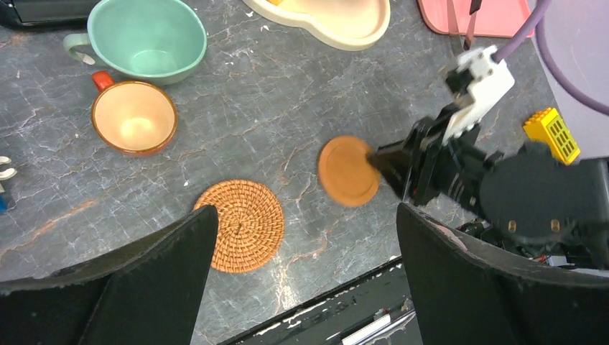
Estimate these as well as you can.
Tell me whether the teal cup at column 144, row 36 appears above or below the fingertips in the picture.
The teal cup at column 144, row 36 appears above the fingertips in the picture.
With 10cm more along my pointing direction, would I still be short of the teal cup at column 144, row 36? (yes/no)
yes
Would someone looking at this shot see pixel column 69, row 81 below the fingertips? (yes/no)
No.
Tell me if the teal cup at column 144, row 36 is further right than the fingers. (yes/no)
no
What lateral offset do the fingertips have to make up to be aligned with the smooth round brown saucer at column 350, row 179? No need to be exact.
Estimate: 2in right.
